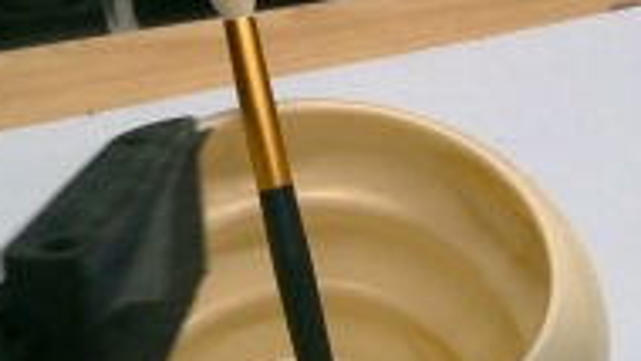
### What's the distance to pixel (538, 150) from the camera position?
311 mm

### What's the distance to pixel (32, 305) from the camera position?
69 mm

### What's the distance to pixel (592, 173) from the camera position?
301 mm

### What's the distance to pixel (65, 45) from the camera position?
391 mm

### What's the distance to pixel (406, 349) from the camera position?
177 mm

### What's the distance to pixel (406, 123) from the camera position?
156 mm

